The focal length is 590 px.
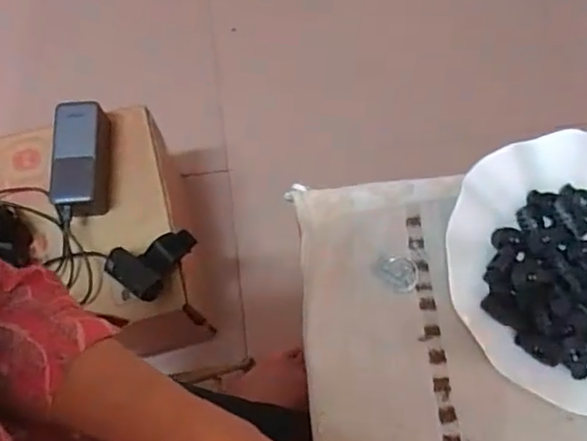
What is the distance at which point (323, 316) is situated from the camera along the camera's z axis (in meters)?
0.399

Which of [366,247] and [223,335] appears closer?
[366,247]

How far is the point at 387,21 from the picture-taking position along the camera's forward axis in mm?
1582

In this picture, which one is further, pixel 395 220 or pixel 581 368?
pixel 395 220

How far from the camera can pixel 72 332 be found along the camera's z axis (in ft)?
1.148

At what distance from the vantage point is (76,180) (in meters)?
0.686

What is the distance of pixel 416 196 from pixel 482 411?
15.0cm

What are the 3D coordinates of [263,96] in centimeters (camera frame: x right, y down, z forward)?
(-9.3, -38.0, 181.3)

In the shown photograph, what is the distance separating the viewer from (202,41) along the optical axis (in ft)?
5.613

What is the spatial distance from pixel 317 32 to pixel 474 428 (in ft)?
4.925

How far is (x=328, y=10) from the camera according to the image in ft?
5.414

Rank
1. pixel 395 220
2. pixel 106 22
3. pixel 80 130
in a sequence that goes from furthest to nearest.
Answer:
pixel 106 22 > pixel 80 130 > pixel 395 220

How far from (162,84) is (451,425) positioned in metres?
1.600

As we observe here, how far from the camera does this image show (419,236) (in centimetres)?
41.4

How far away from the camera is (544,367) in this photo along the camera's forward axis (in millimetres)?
365

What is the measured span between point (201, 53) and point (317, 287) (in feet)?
4.813

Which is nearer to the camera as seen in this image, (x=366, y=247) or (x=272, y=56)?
(x=366, y=247)

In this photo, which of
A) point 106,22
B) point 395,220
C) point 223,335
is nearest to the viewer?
point 395,220

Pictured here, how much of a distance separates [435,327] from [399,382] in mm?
44

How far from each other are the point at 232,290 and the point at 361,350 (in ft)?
1.629

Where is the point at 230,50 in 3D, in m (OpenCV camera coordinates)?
(-0.185, -0.498, 1.731)

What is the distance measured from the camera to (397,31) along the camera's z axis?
1.629m

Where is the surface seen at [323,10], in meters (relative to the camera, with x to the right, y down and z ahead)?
(0.085, -0.587, 1.650)
